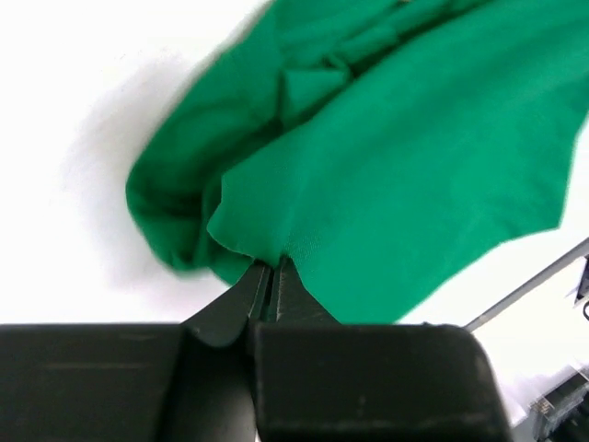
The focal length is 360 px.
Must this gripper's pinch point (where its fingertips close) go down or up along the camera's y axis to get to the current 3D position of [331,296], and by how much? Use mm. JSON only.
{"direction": "down", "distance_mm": 32}

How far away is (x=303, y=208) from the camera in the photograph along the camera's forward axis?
0.628ft

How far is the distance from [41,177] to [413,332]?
0.515 ft

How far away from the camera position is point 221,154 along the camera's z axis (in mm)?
166

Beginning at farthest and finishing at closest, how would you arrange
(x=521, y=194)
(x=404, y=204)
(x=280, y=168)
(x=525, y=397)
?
(x=525, y=397), (x=521, y=194), (x=404, y=204), (x=280, y=168)

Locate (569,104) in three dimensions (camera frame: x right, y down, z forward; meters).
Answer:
(0.184, -0.078, 0.233)

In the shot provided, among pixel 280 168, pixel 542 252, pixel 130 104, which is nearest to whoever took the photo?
pixel 130 104

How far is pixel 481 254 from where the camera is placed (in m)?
0.29

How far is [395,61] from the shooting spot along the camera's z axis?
16.7 centimetres

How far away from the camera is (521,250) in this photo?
1.134 feet

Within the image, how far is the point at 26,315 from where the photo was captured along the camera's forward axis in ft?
0.57

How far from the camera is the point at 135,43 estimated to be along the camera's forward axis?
0.13 meters

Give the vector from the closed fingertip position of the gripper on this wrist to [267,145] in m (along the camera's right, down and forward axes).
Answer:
(-0.004, -0.053, 0.016)

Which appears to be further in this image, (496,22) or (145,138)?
(496,22)

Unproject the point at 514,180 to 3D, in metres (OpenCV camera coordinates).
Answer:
(0.161, -0.032, 0.254)

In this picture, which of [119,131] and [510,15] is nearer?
[119,131]

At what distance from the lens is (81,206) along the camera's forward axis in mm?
155

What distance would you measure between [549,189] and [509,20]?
0.14 meters

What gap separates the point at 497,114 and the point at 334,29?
119 millimetres

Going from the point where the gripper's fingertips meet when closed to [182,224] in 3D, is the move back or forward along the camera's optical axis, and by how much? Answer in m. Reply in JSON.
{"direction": "forward", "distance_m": 0.022}

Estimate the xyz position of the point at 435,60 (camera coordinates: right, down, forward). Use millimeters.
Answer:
(72, -80, 174)

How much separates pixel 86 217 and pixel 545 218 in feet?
1.02

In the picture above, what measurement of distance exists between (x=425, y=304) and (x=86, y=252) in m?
0.28

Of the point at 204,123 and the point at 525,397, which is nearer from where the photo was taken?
the point at 204,123

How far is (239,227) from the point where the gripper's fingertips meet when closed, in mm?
23

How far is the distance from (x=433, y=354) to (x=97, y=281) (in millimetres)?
183

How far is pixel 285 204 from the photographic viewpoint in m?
0.17
